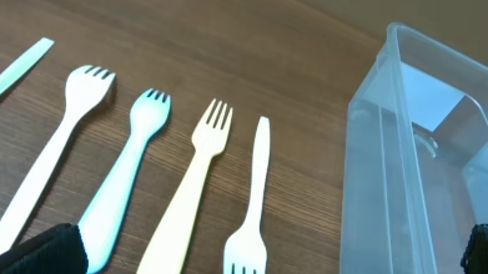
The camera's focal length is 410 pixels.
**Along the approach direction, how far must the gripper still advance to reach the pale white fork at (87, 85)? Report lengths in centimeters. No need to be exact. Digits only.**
19

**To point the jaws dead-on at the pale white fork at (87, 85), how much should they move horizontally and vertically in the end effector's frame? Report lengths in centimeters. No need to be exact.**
13 to the left, 4 down

